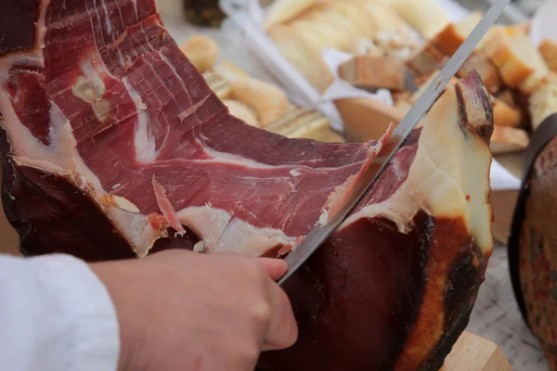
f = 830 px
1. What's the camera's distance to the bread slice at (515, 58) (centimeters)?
90.7
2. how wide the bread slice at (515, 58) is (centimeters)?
4.9
